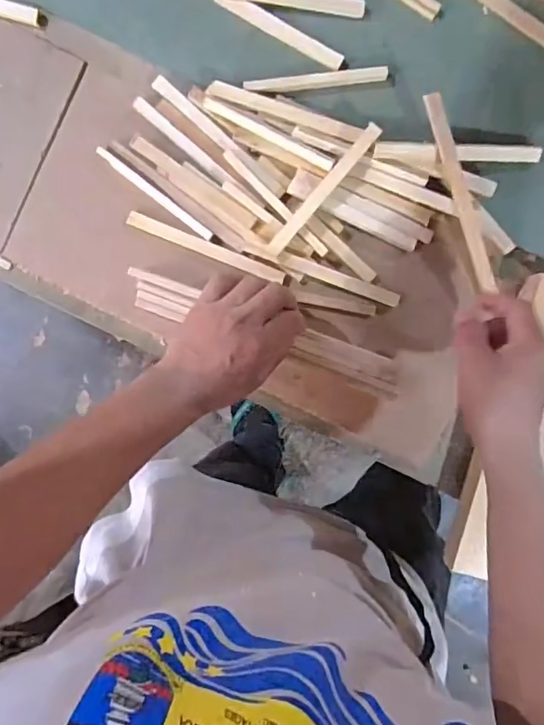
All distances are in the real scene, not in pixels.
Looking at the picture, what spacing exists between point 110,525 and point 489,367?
39.8 centimetres

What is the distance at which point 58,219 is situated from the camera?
545mm

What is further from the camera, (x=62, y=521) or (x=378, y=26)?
(x=378, y=26)

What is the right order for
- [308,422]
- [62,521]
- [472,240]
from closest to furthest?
[62,521] → [472,240] → [308,422]

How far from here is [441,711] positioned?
0.31m

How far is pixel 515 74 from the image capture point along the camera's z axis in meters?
0.52

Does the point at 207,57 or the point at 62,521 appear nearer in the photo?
the point at 62,521

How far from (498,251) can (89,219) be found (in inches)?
16.36

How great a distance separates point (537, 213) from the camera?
0.55 m

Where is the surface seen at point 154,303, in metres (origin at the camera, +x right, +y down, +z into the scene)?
(-0.117, -0.059, 0.536)

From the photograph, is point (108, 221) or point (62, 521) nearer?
point (62, 521)

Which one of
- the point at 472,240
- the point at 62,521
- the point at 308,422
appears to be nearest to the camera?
the point at 62,521

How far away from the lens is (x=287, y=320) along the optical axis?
48.5cm

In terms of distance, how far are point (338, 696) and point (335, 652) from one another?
25mm

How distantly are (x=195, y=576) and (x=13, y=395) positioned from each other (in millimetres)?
1215

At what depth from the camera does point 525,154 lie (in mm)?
528

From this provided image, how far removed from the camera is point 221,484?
58.9 centimetres

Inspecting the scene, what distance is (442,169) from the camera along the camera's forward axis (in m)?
0.51

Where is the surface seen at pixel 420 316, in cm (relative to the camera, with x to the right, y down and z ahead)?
(15.6, -4.9, 56.4)

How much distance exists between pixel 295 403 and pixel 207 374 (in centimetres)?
14.7

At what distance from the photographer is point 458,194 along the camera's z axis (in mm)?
512

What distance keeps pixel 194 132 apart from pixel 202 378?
251 millimetres

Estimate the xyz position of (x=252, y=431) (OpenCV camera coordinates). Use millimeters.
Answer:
(-48, 174, 1341)
